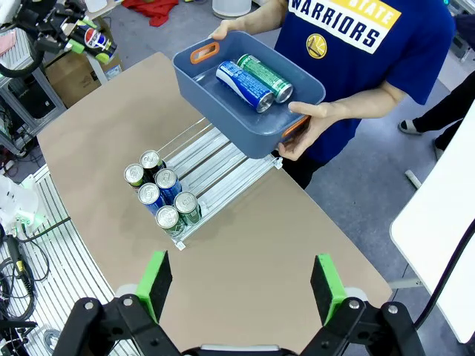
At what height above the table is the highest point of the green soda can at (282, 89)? It reaches 30.1 cm.
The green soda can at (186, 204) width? I'd say 4.6 cm.
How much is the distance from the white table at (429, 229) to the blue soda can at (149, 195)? About 87.5 cm apart.
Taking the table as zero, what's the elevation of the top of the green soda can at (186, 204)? It reaches 14.1 cm.
